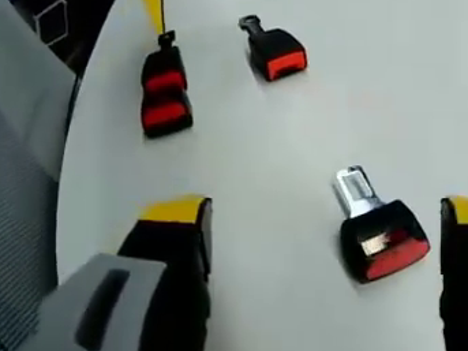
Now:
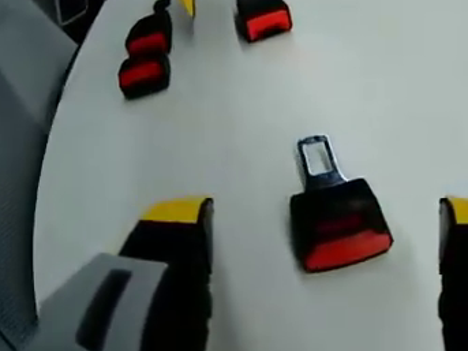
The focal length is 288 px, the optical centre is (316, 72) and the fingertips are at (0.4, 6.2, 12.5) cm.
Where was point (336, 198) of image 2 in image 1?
[379, 218]
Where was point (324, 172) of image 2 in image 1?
[364, 197]
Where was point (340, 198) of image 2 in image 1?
[383, 218]
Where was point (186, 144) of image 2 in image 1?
[222, 180]
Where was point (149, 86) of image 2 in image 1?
[173, 126]
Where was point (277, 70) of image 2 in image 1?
[297, 107]
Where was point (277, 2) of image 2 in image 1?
[292, 42]
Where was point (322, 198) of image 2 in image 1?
[368, 219]
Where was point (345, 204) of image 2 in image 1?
[388, 222]
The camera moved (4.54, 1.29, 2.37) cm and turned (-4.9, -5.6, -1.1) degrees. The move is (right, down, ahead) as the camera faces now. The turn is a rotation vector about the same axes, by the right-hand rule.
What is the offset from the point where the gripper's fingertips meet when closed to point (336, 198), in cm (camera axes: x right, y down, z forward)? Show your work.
Match in image 1: (379, 218)
Lens distortion: too large to triangulate
Depth by eye ≈ 14.3 cm
Right of the camera ≈ 1.1 cm
Down from the camera ≈ 6.7 cm
Offset = (right, down, depth) - fingertips = (1.1, 6.7, 14.3) - (0.4, 6.2, 12.5) = (0.7, 0.5, 1.8) cm
Would the fingertips close on that exact spot? no
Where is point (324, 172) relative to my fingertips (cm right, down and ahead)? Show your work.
Match in image 1: (364, 197)
Lens distortion: noticeable, but triangulation still works here
Corrected for the turn = (364, 197) rotated by (4.9, 5.6, 1.1) degrees = (389, 172)
Parallax in x = 389 - 324 = 65 px
Pixels from centre = 389 - 316 = 73 px
Depth = (focal length · move right - pixels from centre · move ahead) / parallax = (288 · 4.54 - 73 · 2.37) / 65 = (1307.52 - 173.01) / 65 = 1134.51 / 65 = 17.5 cm
Right of the camera ≈ 0.5 cm
Down from the camera ≈ 6.4 cm
Offset = (right, down, depth) - fingertips = (0.5, 6.4, 17.5) - (0.4, 6.2, 12.5) = (0.1, 0.2, 5.0) cm
Would the fingertips close on that exact spot? no
